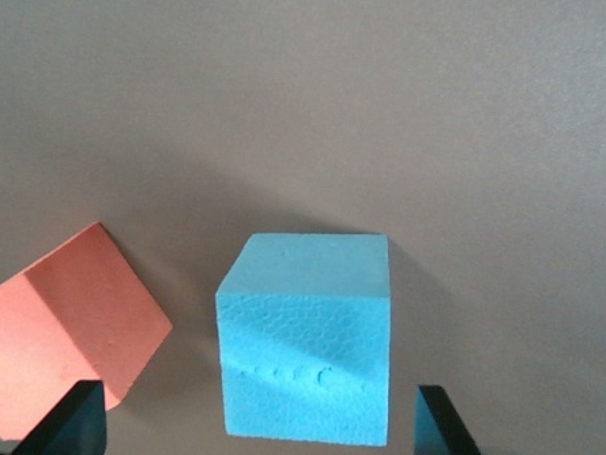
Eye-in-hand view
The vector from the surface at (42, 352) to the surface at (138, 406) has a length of 90 mm.
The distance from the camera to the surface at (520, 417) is 246 mm.
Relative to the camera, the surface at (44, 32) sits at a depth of 218 mm.
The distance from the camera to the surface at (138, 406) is 274 mm.
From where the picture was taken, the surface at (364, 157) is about 218 mm away.
